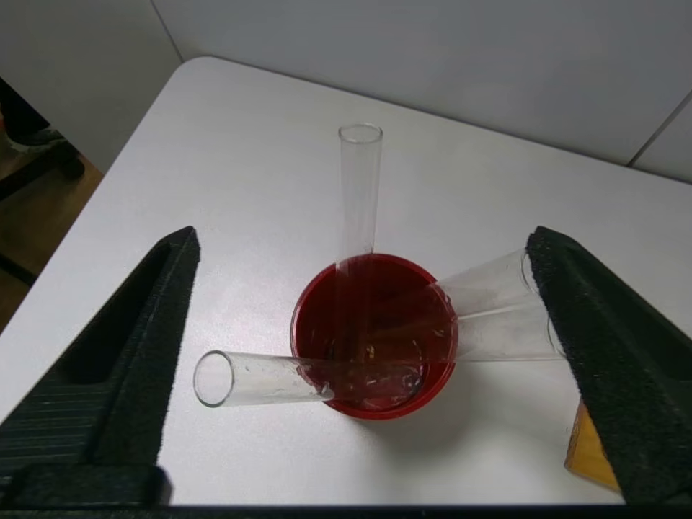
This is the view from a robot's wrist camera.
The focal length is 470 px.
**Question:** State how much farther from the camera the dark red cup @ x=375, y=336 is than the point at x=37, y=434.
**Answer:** Just about 0.200 m.

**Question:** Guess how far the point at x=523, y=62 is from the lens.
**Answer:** Somewhere near 0.310 m.

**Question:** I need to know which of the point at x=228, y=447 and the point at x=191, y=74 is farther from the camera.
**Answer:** The point at x=191, y=74 is deeper.

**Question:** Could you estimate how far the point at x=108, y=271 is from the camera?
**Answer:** 0.355 m from the camera.

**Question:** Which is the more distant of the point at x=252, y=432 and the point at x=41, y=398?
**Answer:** I think the point at x=252, y=432.

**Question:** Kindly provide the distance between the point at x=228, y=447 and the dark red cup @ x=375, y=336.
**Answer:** The distance is about 0.127 m.

